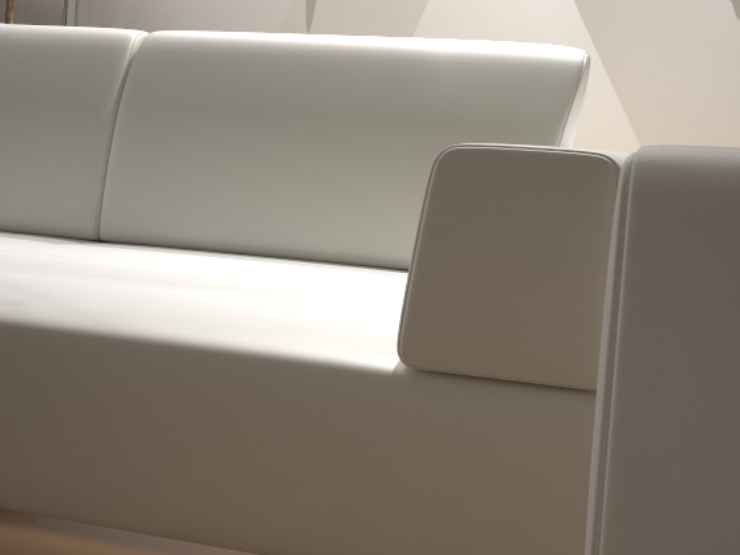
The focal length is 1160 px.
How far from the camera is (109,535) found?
1696mm

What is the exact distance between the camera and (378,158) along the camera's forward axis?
1.68 metres

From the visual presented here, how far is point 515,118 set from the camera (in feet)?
5.34

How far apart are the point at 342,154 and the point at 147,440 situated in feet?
2.25

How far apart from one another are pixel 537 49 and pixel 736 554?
131 centimetres

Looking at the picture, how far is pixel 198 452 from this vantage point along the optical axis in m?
1.11

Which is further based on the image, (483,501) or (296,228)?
(296,228)

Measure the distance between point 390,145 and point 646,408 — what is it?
126 cm

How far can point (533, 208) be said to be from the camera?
3.22 feet

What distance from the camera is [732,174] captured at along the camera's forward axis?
0.44m

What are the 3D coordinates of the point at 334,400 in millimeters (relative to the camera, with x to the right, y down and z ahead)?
(-31, 109, 1057)

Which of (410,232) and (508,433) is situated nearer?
(508,433)

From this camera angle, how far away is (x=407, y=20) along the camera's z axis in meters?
2.67

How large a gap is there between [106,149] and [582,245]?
1067mm

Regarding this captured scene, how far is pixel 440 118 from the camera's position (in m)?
1.66

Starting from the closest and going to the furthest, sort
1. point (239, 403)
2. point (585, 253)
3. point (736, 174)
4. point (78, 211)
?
point (736, 174) → point (585, 253) → point (239, 403) → point (78, 211)

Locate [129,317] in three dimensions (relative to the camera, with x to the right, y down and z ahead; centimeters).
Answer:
(-24, 4, 117)

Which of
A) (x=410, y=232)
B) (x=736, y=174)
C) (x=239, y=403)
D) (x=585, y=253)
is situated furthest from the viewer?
(x=410, y=232)

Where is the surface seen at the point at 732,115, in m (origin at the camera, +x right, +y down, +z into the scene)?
(0.67, -0.30, 2.11)

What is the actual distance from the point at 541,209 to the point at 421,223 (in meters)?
0.11

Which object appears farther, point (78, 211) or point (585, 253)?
point (78, 211)

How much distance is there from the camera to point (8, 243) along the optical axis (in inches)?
66.2

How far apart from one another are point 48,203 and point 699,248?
61.2 inches
